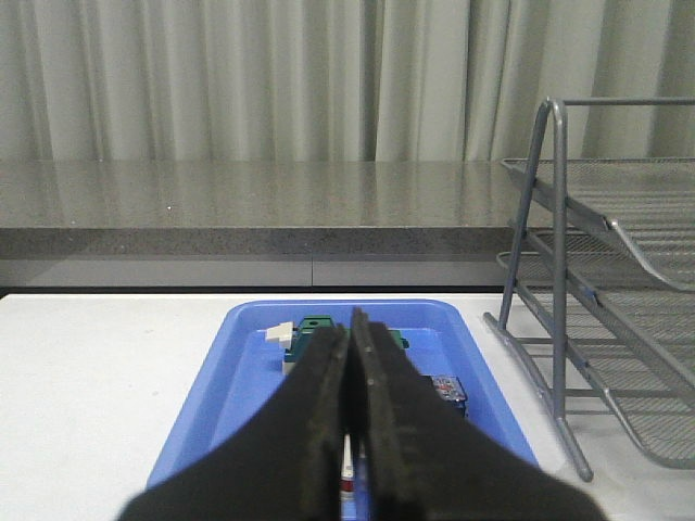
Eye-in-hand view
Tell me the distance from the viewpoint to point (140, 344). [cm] 59.5 centimetres
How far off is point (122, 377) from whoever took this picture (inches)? 20.9 inches
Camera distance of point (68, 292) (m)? 0.740 metres
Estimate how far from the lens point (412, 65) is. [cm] 123.1 centimetres
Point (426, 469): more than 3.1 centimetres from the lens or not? yes
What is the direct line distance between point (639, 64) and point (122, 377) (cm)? 128.1 centimetres
